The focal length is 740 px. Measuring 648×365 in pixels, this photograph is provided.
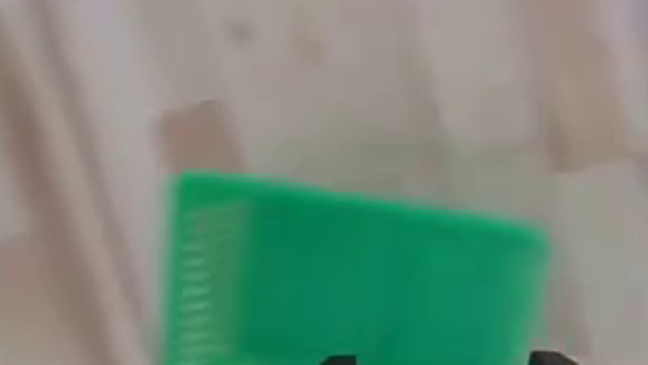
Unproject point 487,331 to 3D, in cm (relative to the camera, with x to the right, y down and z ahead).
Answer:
(7.5, 6.9, 33.1)

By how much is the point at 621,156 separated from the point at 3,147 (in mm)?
298

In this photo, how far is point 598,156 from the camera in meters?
0.313

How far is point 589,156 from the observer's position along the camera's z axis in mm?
314

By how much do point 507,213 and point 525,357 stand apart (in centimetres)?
6.7

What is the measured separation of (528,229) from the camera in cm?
32.3

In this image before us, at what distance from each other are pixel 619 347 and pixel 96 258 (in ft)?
0.843

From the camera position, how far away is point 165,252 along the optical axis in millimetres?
348

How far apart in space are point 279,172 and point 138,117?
2.93 inches

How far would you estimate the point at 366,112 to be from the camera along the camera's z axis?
33.7 centimetres

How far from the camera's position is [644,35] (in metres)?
0.304

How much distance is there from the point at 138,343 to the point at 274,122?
0.136 metres

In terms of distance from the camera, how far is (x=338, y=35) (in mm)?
337

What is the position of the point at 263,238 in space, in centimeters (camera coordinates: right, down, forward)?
(-2.8, 2.7, 35.4)

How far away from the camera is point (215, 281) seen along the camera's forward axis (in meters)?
0.352

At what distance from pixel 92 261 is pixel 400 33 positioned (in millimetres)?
190

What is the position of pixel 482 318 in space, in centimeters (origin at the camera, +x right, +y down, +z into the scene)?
(7.3, 6.2, 33.1)

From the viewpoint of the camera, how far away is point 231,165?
356 mm
